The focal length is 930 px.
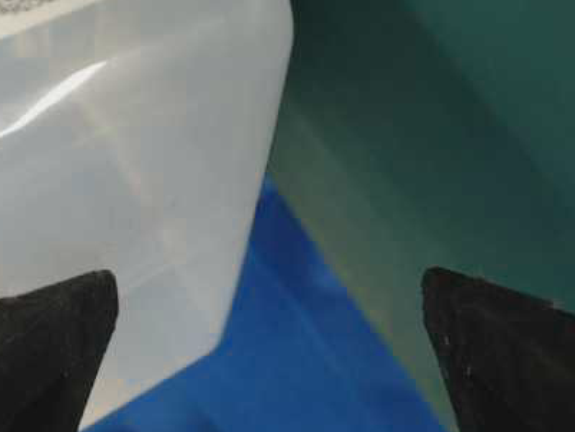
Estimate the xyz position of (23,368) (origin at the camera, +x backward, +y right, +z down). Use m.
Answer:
(-0.116, -0.033, 0.019)

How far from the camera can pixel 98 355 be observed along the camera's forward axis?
151mm

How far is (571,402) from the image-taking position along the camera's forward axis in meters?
0.094

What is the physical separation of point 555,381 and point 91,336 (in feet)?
0.247

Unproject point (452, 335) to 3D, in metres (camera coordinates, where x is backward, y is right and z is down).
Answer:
(-0.135, 0.024, 0.017)

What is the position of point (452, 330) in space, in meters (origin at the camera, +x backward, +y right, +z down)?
(-0.135, 0.024, 0.017)

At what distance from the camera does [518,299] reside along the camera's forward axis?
0.129 meters

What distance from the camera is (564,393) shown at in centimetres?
9.5

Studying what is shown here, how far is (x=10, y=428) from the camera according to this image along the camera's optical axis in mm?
126

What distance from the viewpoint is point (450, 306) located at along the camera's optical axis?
5.32 inches

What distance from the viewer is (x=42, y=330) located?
122mm

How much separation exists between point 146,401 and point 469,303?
24.7 cm

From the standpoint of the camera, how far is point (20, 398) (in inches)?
4.56

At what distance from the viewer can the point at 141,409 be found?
353 millimetres
